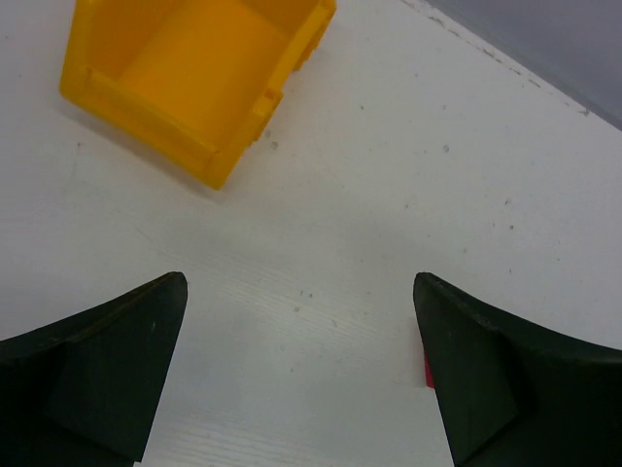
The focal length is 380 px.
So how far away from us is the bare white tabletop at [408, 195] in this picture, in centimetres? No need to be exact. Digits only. 36
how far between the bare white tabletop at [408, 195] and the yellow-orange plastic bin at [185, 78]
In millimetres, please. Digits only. 218
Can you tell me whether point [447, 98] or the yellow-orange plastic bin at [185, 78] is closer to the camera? yellow-orange plastic bin at [185, 78]
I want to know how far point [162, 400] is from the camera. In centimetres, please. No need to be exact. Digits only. 25
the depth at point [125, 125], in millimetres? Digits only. 251
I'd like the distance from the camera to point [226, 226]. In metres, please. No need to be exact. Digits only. 0.29
